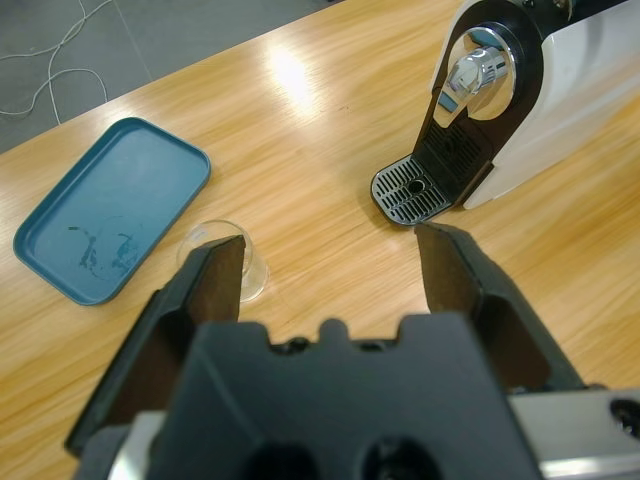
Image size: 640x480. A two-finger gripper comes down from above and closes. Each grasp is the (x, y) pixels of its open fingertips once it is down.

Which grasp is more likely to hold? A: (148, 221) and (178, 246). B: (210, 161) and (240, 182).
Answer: A

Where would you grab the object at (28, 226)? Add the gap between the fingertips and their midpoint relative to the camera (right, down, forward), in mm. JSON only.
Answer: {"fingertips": [[66, 167], [86, 182]], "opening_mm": 43, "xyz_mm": [-343, -116, 402]}

